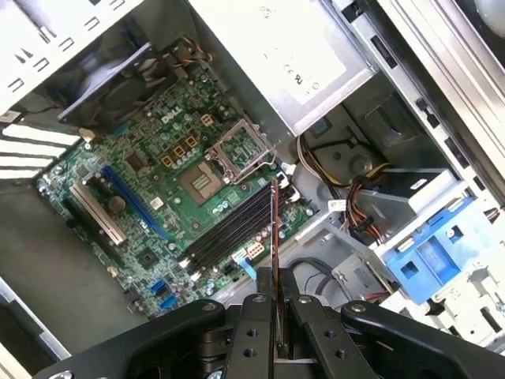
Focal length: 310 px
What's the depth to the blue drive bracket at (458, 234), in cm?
About 23.6 centimeters from the camera.

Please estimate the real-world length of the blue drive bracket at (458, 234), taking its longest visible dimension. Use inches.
I'd say 3.2 inches.

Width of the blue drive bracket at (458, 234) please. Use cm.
Around 4.4 centimeters, I'd say.

